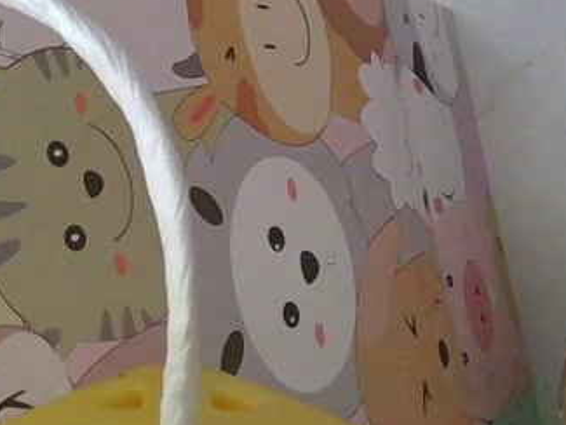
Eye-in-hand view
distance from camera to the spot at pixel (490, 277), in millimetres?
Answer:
It's 253 mm away.
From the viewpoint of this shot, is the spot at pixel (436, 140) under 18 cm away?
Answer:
No
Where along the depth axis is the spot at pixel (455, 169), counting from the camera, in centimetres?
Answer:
I'd say 25.1 cm.
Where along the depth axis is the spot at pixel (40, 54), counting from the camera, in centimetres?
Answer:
Its depth is about 11.8 cm.
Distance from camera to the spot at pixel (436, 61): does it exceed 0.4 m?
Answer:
No
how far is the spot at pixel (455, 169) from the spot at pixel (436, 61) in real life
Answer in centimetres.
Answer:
Around 4.0 cm.
